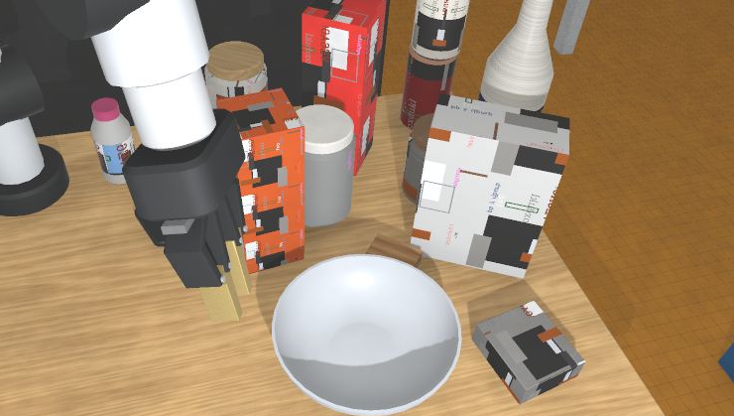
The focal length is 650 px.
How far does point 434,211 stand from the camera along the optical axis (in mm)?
725

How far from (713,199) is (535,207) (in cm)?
163.1

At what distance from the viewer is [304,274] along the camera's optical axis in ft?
2.233

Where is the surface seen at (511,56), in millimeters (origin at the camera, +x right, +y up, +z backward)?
(156, 164, -711)

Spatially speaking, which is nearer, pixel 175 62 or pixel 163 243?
pixel 175 62

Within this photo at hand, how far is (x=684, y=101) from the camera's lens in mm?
2423

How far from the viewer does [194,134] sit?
0.389m

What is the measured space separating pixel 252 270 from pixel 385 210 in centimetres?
19.0

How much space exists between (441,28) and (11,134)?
521 mm

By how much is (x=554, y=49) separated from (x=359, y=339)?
2226 mm

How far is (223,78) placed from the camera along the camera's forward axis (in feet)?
2.526

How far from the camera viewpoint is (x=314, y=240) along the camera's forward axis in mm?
784

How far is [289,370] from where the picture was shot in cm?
61.4

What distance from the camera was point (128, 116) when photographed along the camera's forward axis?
50.43 inches

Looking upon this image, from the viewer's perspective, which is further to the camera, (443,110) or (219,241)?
(443,110)

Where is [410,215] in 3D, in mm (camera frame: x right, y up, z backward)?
(54, -10, -826)

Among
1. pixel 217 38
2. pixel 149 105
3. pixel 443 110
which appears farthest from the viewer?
pixel 217 38

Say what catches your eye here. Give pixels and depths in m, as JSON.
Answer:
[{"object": "box", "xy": [270, 178], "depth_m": 0.653}, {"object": "bottle", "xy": [111, 138], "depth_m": 0.779}]
